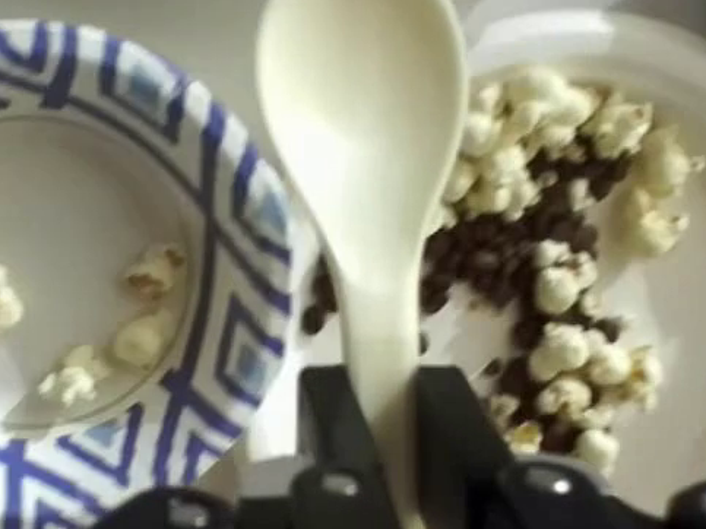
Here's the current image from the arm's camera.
1. So how far away from us is the spot at pixel 490,34 in this picture in cm?
Its depth is about 33.5cm.
2. So how far away from us is the cream spoon at 364,73 in this picture in cm?
Its depth is about 18.6cm.
3. So how far away from us is the spot at pixel 10,423 in this picture in cm?
Its depth is about 33.2cm.
4. So how far away from us is the spot at pixel 598,161 in this picture in cm?
Its depth is about 37.1cm.
